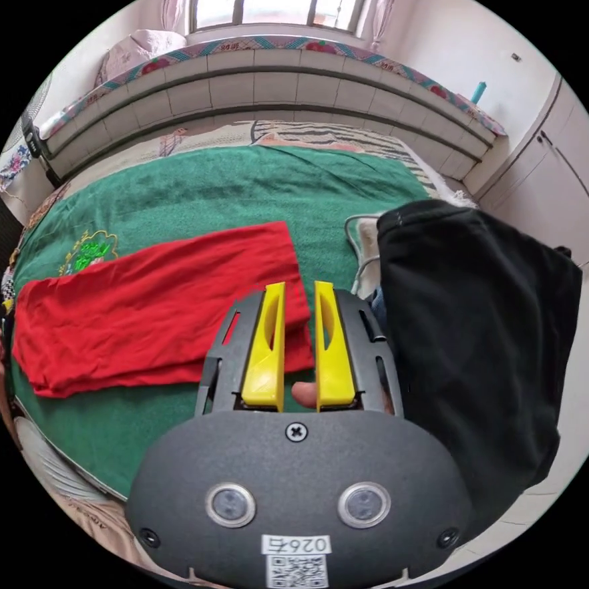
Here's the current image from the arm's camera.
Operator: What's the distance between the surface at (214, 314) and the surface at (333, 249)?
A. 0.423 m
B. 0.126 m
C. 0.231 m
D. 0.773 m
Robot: C.
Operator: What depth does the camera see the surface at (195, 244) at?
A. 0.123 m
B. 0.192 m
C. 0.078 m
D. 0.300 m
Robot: D.
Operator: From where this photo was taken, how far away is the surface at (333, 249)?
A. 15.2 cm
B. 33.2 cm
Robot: B.
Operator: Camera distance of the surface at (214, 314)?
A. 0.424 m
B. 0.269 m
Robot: B.
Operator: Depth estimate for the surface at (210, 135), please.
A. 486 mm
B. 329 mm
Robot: A.
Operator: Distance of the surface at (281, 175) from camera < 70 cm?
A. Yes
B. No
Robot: A.
